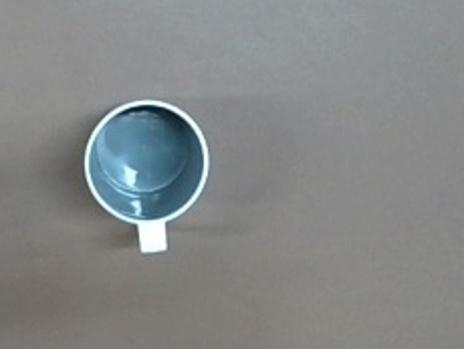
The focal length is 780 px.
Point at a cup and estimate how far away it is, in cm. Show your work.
Position in the image: (148, 152)
Edge pixels: (114, 215), (178, 110)
Size in pixels = √((178 - 114)² + (215 - 110)²) = 123 px
Real size ≈ 9.6 cm
Distance from the camera = focal length · real size / size in pixels = 780 · 9.6 / 123 = 60.9 cm
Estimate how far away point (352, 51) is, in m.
0.597
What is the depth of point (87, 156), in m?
0.577
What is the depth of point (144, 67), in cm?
60.1
